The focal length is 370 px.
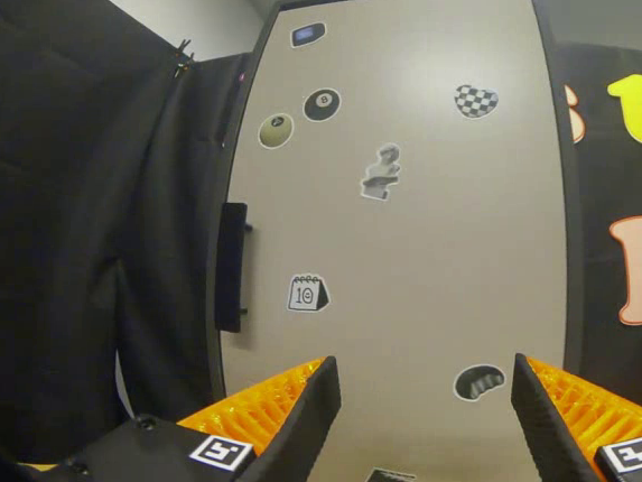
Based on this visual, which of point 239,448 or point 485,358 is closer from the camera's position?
point 239,448

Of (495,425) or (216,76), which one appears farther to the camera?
(216,76)

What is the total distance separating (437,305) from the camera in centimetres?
31.0

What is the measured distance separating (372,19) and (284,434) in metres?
0.485

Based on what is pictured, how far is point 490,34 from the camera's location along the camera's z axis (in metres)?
0.315

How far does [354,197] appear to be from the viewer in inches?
13.94

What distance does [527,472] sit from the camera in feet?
0.833

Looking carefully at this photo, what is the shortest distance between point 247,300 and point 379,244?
6.45 inches

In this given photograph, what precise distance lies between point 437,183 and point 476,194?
4.0 centimetres

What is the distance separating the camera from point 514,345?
0.909 ft

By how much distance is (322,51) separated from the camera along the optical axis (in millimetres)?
399

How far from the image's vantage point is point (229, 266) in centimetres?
35.9

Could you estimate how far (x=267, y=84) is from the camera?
1.379 feet

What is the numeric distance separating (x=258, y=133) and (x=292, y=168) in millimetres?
76

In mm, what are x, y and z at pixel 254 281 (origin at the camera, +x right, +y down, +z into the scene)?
(-74, 50, 387)

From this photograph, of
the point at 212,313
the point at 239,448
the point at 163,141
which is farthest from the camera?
the point at 163,141

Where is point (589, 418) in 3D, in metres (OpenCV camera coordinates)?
(0.076, 0.067, 0.075)
